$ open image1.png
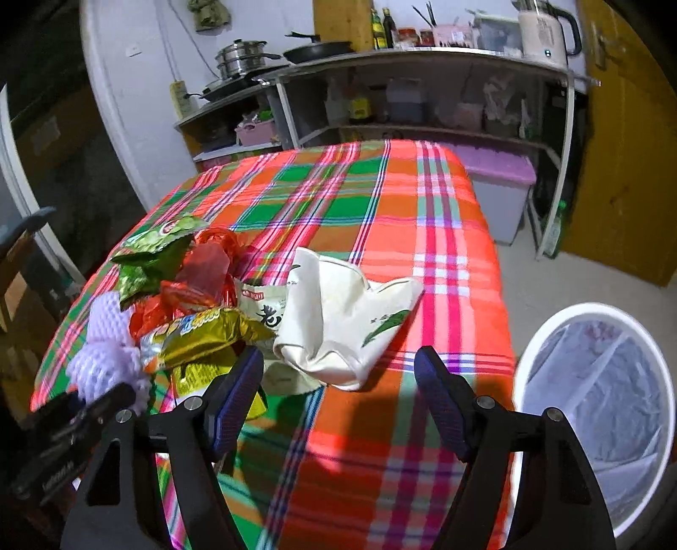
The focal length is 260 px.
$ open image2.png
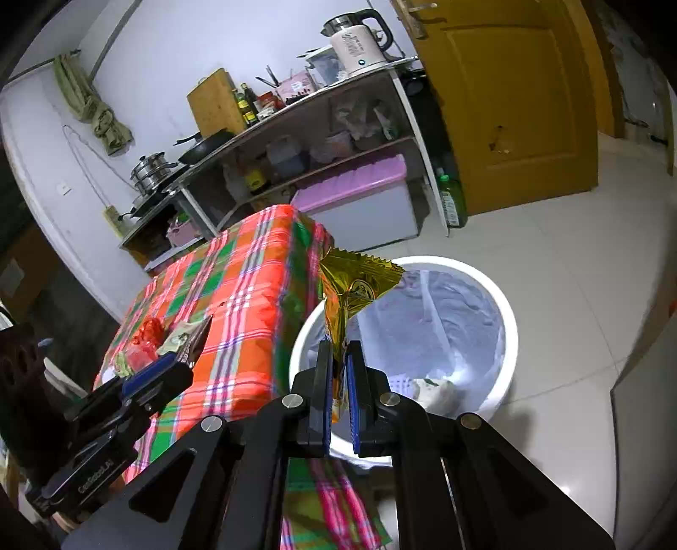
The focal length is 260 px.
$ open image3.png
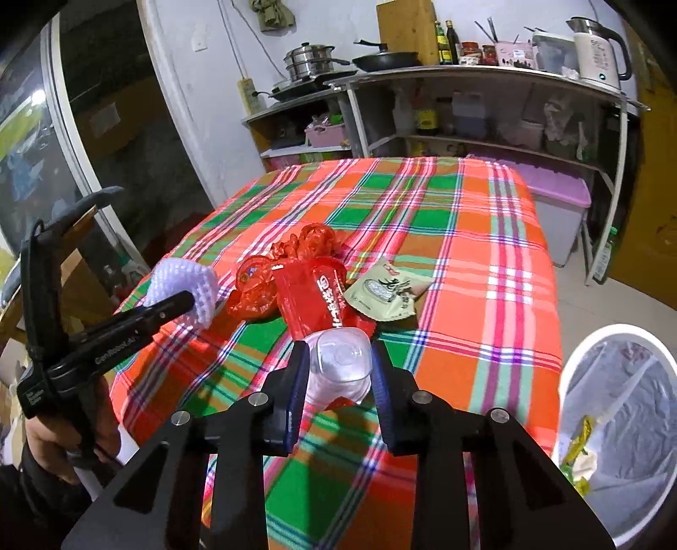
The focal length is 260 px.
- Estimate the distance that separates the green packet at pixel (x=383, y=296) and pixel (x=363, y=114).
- It comes to 101.5 centimetres.
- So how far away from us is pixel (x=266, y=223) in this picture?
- Around 38.7 centimetres.
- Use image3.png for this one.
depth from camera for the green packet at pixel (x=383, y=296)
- Depth: 20.8 centimetres.
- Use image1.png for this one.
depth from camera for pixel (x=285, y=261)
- That's 22.4 centimetres.
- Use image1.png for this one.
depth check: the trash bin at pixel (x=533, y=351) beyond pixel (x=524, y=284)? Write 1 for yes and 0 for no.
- 0
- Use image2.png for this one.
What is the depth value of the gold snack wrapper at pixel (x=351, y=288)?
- Approximately 11.1 centimetres.
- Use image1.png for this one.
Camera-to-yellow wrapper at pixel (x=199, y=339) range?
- 12.5 centimetres.
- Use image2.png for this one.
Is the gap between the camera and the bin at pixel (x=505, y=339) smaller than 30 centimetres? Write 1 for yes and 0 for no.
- 1
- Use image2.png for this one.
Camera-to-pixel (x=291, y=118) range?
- Pixel (x=291, y=118) sits about 111.5 centimetres away.
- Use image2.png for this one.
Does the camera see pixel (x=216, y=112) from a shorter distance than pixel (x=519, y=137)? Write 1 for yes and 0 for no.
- 0
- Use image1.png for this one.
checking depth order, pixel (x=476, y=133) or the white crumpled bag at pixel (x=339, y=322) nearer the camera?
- The white crumpled bag at pixel (x=339, y=322), it seems.
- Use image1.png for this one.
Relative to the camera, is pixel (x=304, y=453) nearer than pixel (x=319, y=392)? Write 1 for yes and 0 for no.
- 1
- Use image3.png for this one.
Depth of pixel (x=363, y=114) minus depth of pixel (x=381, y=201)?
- Pixel (x=363, y=114) sits 56.3 centimetres further back.
